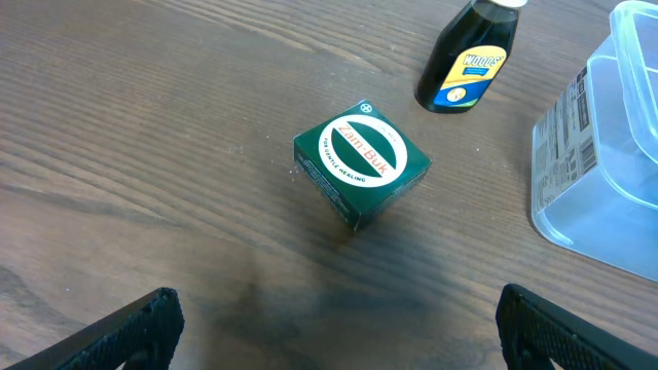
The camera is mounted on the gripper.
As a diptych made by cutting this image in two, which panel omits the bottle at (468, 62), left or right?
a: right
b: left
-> b
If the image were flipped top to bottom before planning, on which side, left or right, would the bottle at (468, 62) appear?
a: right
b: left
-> a
